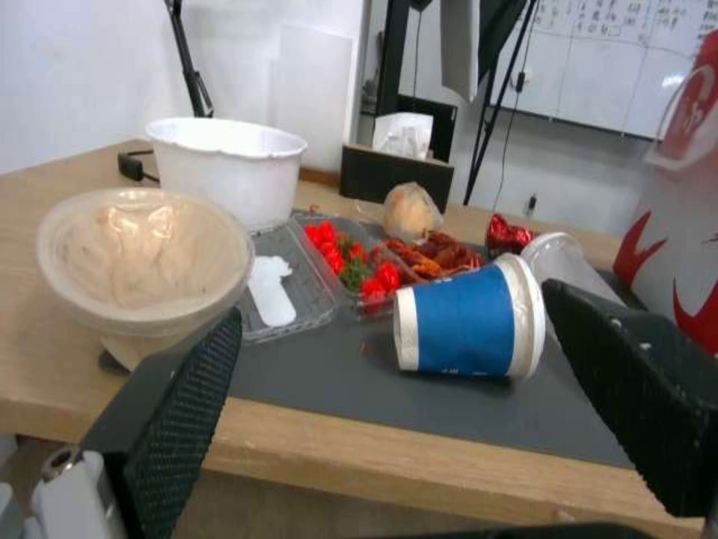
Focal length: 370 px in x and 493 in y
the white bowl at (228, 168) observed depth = 44.3 cm
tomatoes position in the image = (359, 263)
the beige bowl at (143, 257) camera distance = 34.1 cm
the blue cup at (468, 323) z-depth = 29.6 cm
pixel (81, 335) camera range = 28.8 cm
